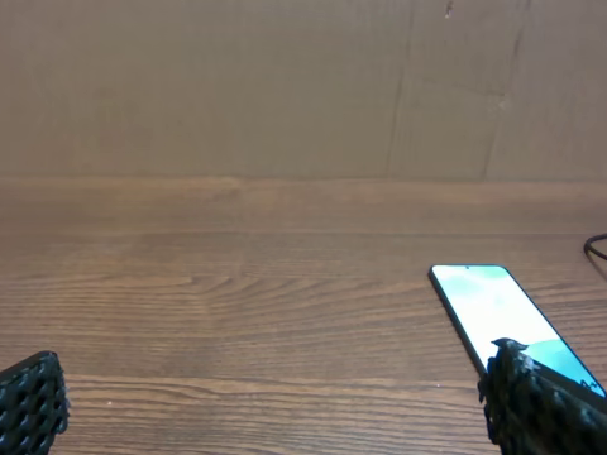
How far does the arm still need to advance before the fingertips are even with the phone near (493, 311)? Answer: 0.212 metres
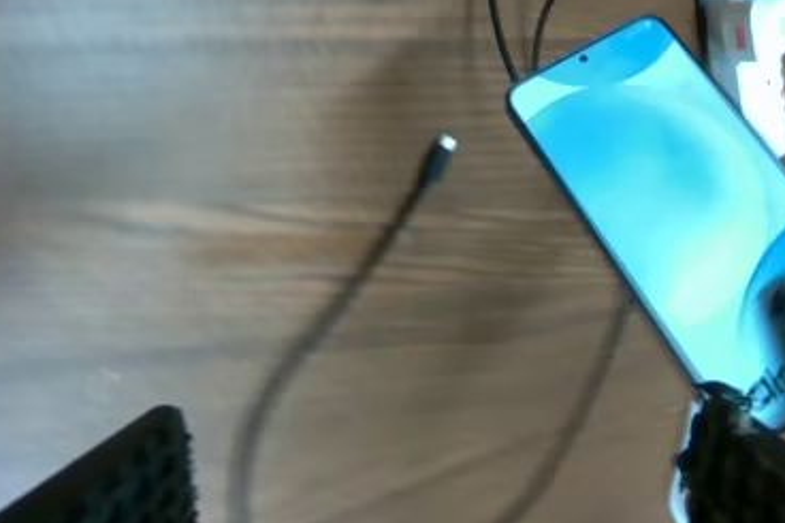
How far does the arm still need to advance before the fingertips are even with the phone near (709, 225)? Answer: 0.151 metres
